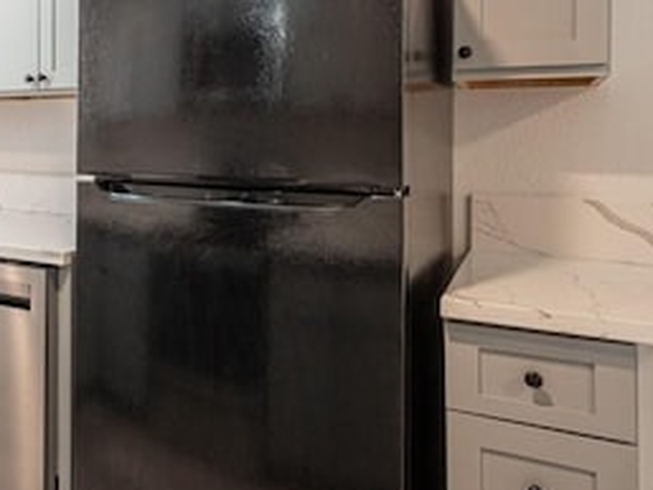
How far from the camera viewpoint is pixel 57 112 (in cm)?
244

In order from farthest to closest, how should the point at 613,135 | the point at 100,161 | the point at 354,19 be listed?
the point at 613,135 > the point at 100,161 > the point at 354,19

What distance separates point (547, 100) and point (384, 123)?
89 cm

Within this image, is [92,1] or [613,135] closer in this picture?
[92,1]

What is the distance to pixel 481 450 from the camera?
4.98ft

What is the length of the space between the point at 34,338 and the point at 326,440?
0.88 m

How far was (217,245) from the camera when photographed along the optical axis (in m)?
1.44

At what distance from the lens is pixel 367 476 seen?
1421mm

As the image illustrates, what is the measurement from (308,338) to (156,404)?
1.31 ft

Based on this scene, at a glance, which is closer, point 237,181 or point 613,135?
point 237,181

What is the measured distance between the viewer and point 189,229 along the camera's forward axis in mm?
1456

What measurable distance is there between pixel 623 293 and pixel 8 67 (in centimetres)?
187

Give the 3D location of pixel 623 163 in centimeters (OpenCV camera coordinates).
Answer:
(72, -23, 205)

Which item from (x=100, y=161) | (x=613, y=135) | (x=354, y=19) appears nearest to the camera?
(x=354, y=19)

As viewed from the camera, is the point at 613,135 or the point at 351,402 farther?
the point at 613,135

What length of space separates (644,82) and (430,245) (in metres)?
0.82

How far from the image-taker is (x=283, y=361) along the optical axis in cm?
143

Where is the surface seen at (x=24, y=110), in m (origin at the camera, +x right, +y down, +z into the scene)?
(-1.18, -0.52, 2.50)

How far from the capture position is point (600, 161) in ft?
6.74

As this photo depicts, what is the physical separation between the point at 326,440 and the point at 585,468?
0.44m

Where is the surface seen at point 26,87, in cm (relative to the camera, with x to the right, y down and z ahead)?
(-101, -53, 215)

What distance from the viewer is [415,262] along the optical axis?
1.46 m

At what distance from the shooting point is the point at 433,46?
157cm
